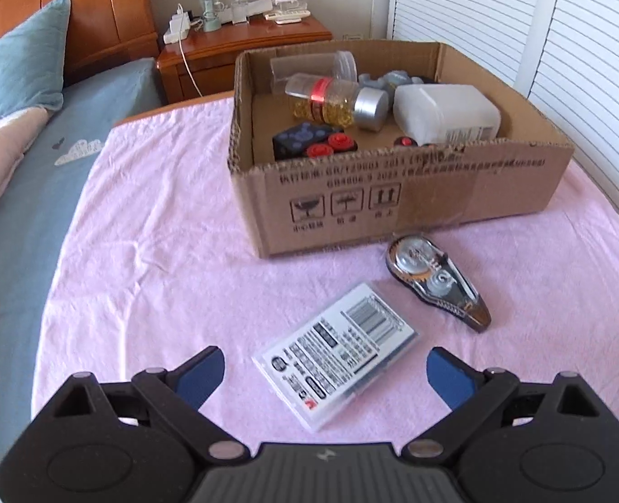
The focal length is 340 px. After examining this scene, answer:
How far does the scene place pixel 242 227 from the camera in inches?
10.09

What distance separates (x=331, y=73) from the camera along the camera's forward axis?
1.102ft

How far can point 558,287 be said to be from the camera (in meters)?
0.207

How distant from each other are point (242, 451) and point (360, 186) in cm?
16.2

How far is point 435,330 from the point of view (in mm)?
196

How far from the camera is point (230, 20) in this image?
89.4cm

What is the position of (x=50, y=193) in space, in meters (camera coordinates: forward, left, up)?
(0.451, 0.451, 0.108)

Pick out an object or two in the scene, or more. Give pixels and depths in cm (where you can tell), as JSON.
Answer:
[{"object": "open cardboard box", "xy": [420, 193], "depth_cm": 20.7}, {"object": "grey figurine", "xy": [389, 82], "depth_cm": 29.4}, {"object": "silver cap", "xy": [372, 109], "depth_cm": 26.9}, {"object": "clear correction-tape dispenser", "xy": [439, 283]}, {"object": "clear empty container", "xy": [312, 68]}, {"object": "pink cloth", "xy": [149, 247], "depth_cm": 24.8}]

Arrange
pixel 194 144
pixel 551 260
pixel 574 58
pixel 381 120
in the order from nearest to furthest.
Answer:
pixel 551 260 → pixel 381 120 → pixel 194 144 → pixel 574 58

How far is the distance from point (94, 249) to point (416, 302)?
264mm

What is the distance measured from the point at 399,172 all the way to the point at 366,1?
1.272m

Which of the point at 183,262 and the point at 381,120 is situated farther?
the point at 381,120

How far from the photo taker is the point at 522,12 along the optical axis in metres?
0.476

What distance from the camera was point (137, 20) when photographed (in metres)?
0.747

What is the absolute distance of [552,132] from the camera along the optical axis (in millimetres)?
213

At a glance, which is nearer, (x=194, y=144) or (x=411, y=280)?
(x=411, y=280)

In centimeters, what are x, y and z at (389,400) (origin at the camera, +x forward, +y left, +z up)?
(17.1, -4.4, -8.3)

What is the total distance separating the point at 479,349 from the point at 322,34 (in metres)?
0.883
